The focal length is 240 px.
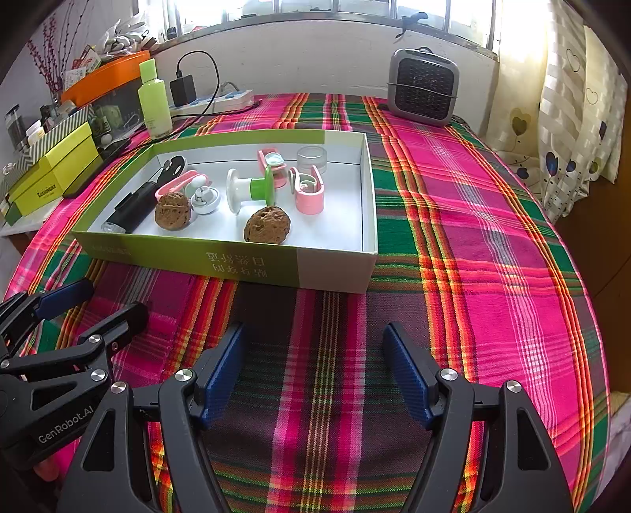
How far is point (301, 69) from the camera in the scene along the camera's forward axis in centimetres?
45.6

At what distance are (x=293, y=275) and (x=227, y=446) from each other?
95mm

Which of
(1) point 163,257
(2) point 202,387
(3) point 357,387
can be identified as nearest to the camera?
(2) point 202,387

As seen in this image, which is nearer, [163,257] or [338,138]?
[163,257]

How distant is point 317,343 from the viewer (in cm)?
12.0

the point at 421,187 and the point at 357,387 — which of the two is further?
the point at 421,187

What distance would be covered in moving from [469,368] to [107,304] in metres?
0.241

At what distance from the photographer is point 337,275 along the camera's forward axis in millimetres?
123

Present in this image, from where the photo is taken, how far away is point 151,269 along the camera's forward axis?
0.486 feet

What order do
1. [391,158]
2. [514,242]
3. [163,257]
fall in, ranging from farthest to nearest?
[391,158] → [514,242] → [163,257]

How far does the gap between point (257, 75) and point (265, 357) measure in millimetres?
646

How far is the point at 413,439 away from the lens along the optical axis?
86mm

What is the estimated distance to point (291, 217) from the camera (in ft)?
0.573

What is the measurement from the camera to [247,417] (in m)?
0.095

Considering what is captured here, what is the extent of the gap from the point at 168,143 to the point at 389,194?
0.803 feet

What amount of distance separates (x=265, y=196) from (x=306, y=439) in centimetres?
14.8

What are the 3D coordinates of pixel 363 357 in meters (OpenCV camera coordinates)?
(0.025, 0.047, 0.114)

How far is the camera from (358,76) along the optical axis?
45.8 cm

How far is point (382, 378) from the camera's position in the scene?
10.7cm

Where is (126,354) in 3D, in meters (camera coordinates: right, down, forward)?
(-0.115, 0.055, 0.109)

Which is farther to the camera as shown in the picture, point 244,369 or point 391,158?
point 391,158

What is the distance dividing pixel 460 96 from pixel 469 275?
618mm

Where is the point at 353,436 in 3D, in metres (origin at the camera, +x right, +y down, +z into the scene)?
(0.018, 0.078, 0.090)
